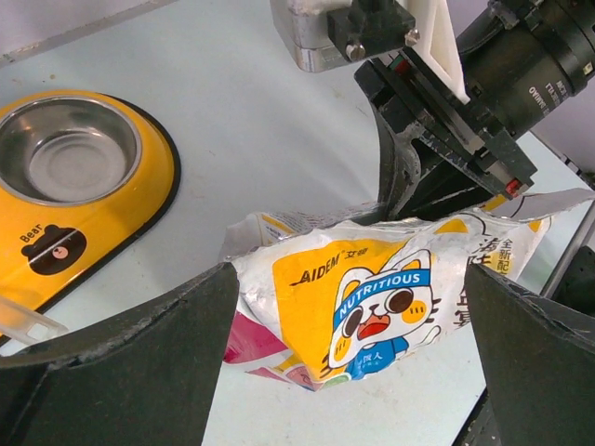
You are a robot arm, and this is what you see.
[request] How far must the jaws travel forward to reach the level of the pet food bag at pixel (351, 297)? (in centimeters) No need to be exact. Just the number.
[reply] 6
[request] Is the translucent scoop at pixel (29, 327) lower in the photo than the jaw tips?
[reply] yes
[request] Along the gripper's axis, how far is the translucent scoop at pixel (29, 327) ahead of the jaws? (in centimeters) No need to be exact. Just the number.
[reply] 6
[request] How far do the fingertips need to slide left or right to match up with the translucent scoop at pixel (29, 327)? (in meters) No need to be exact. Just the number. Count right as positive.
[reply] -0.26
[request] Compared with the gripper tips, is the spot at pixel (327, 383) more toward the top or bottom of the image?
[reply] bottom
